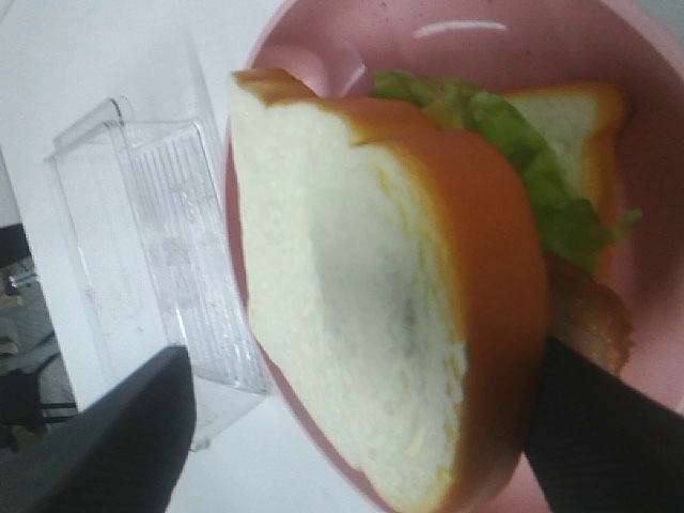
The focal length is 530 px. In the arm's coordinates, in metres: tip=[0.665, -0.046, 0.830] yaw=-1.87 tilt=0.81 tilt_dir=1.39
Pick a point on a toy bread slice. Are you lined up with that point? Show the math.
Toy bread slice: at (395, 262)
Going straight down, the gripper lands at: (345, 374)
Gap right in the image ≈ 0.013 m
Gap up in the image ≈ 0.034 m
Image right, in the arm's axes = (cos(yaw), sin(yaw)) = (cos(-1.87), sin(-1.87)) = (-0.295, -0.956)
Image up, in the arm's axes = (-sin(yaw), cos(yaw)) = (0.956, -0.295)
Move = gap right × image right + gap up × image up = 0.013 × (-0.295, -0.956) + 0.034 × (0.956, -0.295) = (0.029, -0.022) m
New position = tip + move = (0.665, -0.046) + (0.029, -0.022) = (0.694, -0.068) m
Distance to move = √(0.029² + (-0.022)²) = 0.036 m
Lined up (within 0.02 m)? 0.036 ≥ 0.02, so no
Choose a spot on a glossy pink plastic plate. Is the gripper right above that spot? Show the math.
Glossy pink plastic plate: at (497, 43)
Going straight down, the gripper lands at: (345, 374)
Gap right in the image ≈ -0.020 m, after correcting for the viewing angle (in raw pixels, the point is right of the landing spot)
Gap up in the image ≈ 0.064 m
Image right, in the arm's axes = (cos(yaw), sin(yaw)) = (cos(-1.87), sin(-1.87)) = (-0.295, -0.956)
Image up, in the arm's axes = (-sin(yaw), cos(yaw)) = (0.956, -0.295)
Move = gap right × image right + gap up × image up = -0.020 × (-0.295, -0.956) + 0.064 × (0.956, -0.295) = (0.067, 0.000) m
New position = tip + move = (0.665, -0.046) + (0.067, 0.000) = (0.732, -0.046) m
Distance to move = √(0.067² + 0.000²) = 0.067 m
Lined up (within 0.02 m)? 0.067 ≥ 0.02, so no
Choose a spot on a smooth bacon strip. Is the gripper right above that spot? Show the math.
Smooth bacon strip: at (590, 317)
Going straight down, the gripper lands at: (345, 374)
Gap right in the image ≈ 0.034 m
Gap up in the image ≈ 0.009 m
Image right, in the arm's axes = (cos(yaw), sin(yaw)) = (cos(-1.87), sin(-1.87)) = (-0.295, -0.956)
Image up, in the arm's axes = (-sin(yaw), cos(yaw)) = (0.956, -0.295)
Move = gap right × image right + gap up × image up = 0.034 × (-0.295, -0.956) + 0.009 × (0.956, -0.295) = (-0.001, -0.035) m
New position = tip + move = (0.665, -0.046) + (-0.001, -0.035) = (0.664, -0.081) m
Distance to move = √((-0.001)² + (-0.035)²) = 0.035 m
Lined up (within 0.02 m)? 0.035 ≥ 0.02, so no
